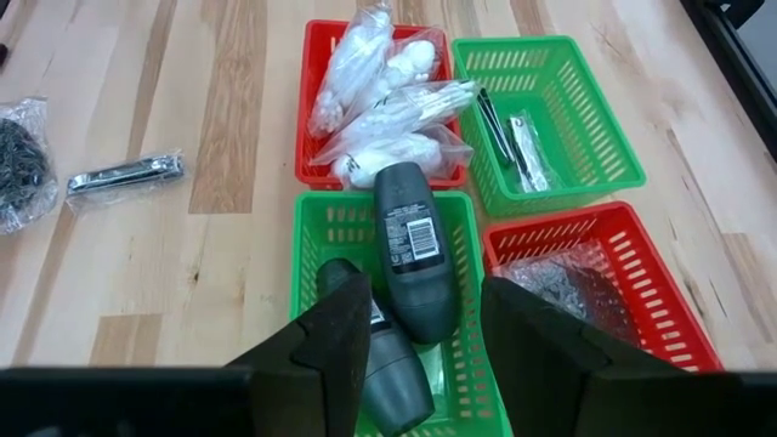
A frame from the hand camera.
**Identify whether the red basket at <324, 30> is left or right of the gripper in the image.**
left

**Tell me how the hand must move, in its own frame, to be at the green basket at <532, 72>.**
right: 123mm, up: 58mm, forward: 293mm

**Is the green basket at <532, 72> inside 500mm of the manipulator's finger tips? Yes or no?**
yes

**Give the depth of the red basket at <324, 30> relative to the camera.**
about 319mm

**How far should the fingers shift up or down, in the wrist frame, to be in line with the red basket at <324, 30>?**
up: 89mm

